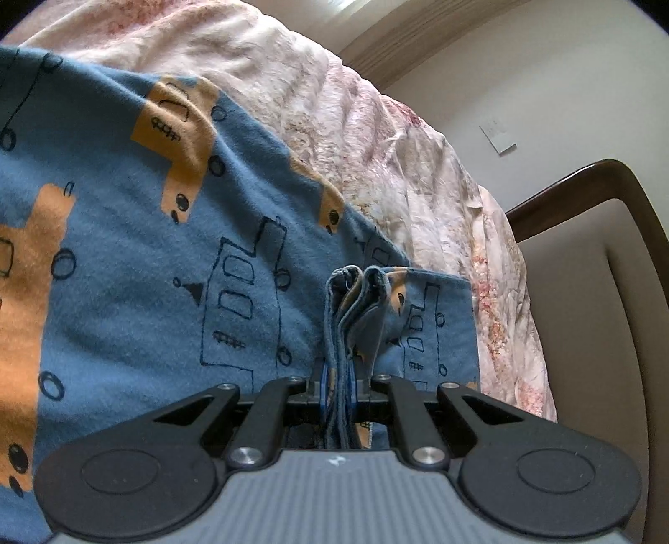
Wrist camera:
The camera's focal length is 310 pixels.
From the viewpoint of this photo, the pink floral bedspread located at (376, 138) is 276 millimeters away.
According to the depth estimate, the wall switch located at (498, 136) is 1035 millimeters from the camera.
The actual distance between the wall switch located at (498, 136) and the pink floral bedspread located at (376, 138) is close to 1086 millimeters.
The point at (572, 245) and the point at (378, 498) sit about 943 millimeters from each other.
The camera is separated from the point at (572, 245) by 703 millimeters.
